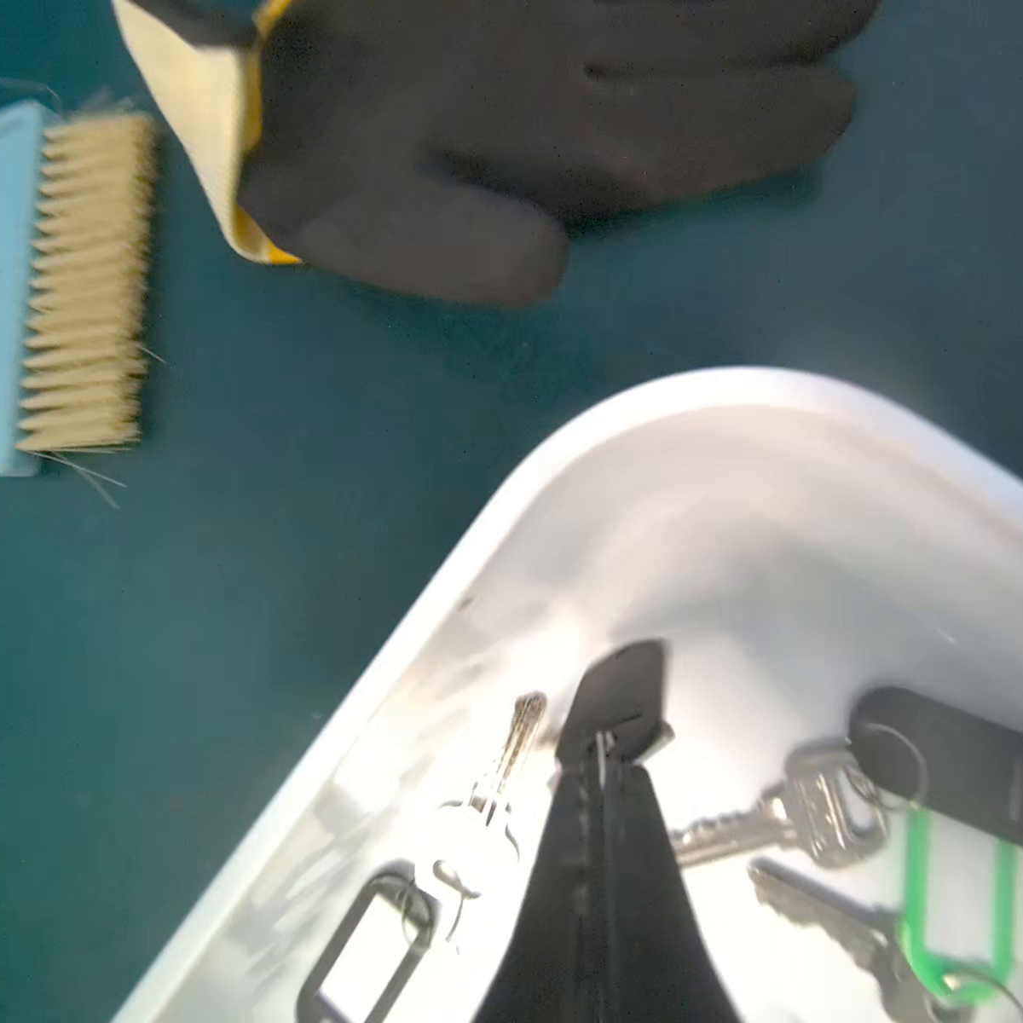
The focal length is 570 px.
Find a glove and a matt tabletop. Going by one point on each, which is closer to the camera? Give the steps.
Glove: pixel (541, 141), depth ≈ 14.6 cm
Matt tabletop: pixel (292, 575), depth ≈ 16.8 cm
Comparison: 14.6 < 16.8
Answer: glove
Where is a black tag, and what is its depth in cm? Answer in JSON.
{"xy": [628, 681], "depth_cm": 13.8}
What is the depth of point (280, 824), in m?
0.091
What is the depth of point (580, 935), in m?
0.062
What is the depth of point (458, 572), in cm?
8.7
